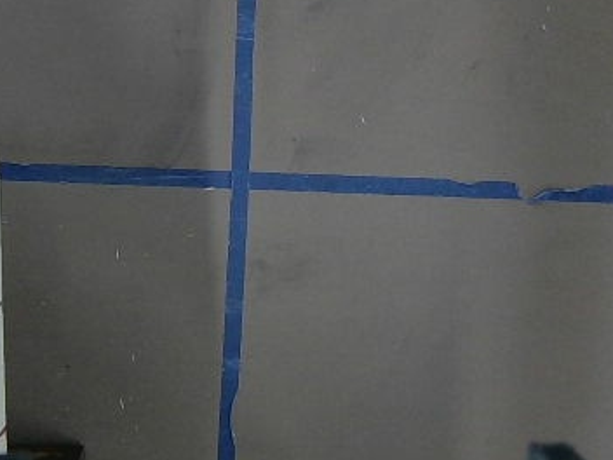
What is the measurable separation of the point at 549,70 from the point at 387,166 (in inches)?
3.96

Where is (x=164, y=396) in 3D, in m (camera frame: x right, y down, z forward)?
(-0.079, 0.093, 0.452)

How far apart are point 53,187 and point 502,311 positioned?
0.256 m

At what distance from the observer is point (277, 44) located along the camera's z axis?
427mm

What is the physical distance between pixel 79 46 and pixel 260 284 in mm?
162

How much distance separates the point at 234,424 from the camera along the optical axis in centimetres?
46.0

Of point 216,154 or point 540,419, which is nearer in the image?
point 216,154

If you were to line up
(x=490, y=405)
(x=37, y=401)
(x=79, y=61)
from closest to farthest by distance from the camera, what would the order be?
(x=79, y=61), (x=37, y=401), (x=490, y=405)

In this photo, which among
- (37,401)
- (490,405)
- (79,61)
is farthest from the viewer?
(490,405)

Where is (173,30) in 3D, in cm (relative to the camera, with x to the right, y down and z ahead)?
(-7.0, -10.6, 41.9)

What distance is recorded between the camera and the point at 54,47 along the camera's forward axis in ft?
1.353

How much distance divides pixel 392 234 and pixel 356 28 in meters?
0.113

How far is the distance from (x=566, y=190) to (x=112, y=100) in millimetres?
252

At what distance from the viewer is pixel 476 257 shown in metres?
0.461

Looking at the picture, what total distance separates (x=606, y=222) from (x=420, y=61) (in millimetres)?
137

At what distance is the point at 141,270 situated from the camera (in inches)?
17.27

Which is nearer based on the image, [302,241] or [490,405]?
[302,241]

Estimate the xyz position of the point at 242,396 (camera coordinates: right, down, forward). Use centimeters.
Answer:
(-3.6, 9.2, 45.7)

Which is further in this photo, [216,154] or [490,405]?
[490,405]

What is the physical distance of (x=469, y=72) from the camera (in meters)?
0.443

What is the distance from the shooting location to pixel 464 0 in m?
0.436

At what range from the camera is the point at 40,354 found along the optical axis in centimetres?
43.9

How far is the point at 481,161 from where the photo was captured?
1.482 feet
